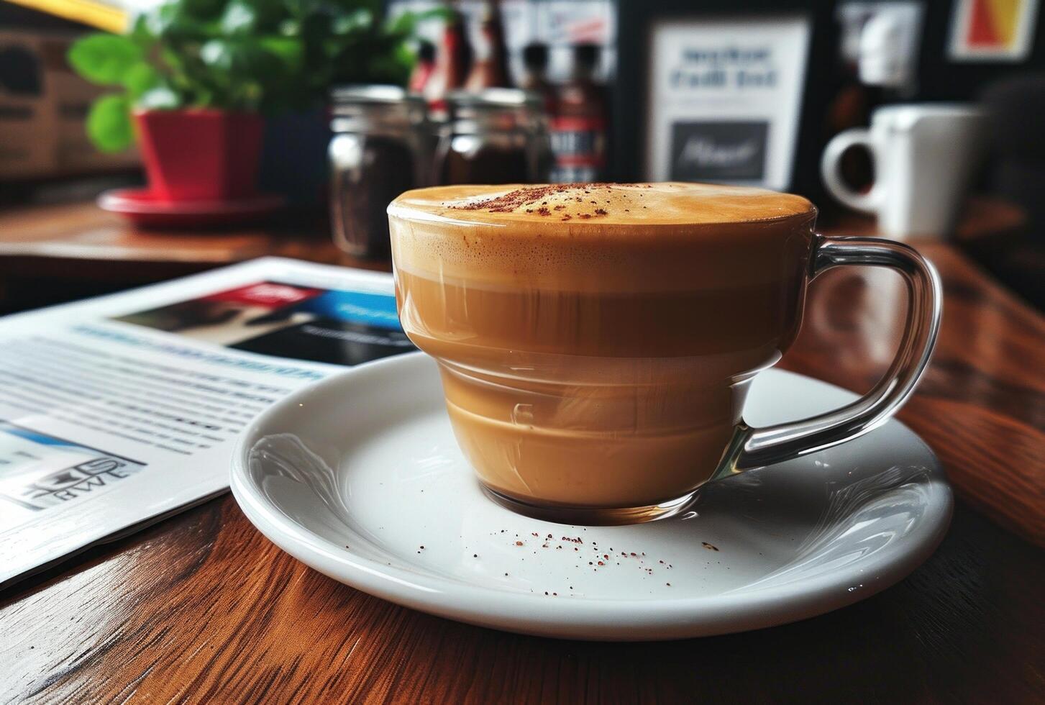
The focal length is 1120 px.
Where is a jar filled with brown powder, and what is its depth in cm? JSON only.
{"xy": [374, 161], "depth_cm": 55.9}
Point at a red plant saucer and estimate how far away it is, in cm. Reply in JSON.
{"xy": [186, 209], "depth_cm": 61.8}
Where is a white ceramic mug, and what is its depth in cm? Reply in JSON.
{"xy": [913, 166], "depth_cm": 62.5}
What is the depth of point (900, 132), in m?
0.63
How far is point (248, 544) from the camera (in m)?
0.31
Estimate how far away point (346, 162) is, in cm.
56.4
